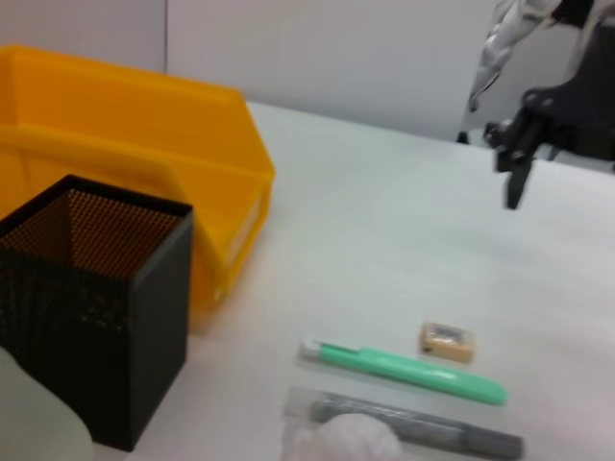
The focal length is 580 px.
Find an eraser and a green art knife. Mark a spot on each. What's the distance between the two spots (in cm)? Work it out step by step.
Eraser: pixel (447, 340), depth ~ 38.7 cm
Green art knife: pixel (404, 371), depth ~ 36.3 cm
Offset in the image plane ~ 3.6 cm
Depth offset = 38.7 - 36.3 = 2.4 cm
Distance = sqrt(offset in the image plane**2 + depth offset**2) = sqrt(3.6**2 + 2.4**2) = 4.3 cm
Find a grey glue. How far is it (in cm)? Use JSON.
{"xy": [423, 428], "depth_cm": 32.2}
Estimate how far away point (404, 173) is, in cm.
64.4
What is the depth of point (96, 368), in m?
0.274
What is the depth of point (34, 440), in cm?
25.2
